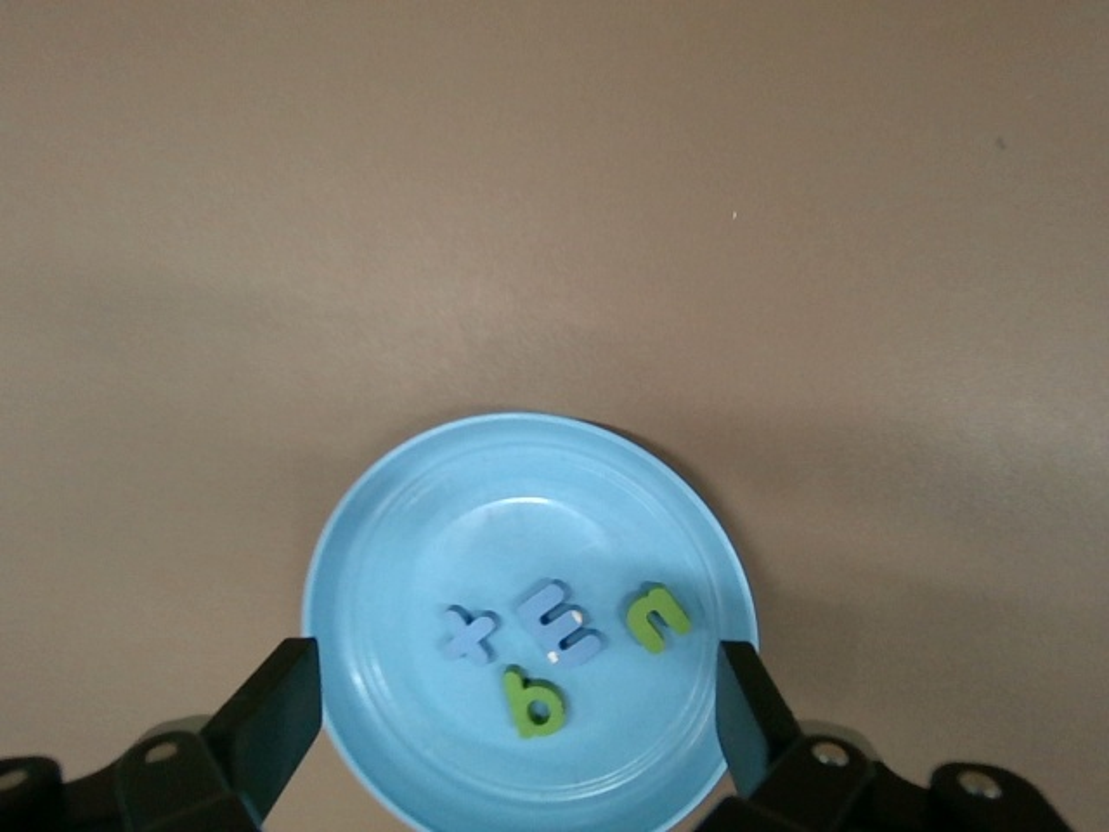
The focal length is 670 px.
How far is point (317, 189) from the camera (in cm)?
31.7
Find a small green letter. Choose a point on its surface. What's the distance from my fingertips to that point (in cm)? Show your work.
Where the fingertips would meet: pixel (517, 677), depth ~ 16.4 cm
Small green letter: pixel (538, 706), depth ~ 30.9 cm
Forward = object depth - fingertip depth = 30.9 - 16.4 = 14.5 cm
Right of the fingertips ~ 0.0 cm
Down from the fingertips ~ 6.8 cm
Total distance = sqrt(forward**2 + right**2 + down**2) = sqrt(14.5**2 + 0.0**2 + 6.8**2) = 16.0 cm
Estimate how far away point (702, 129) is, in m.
0.29
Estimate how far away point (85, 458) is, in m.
0.34
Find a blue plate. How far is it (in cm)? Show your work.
Position in the image: (487, 709)
Edge pixels: (304, 622), (754, 622)
Size in pixels = 754 - 304 = 450 px
Physical size ~ 19.6 cm
Depth = focal length * physical size / size in pixels = 670 * 19.6 / 450 = 29.2 cm
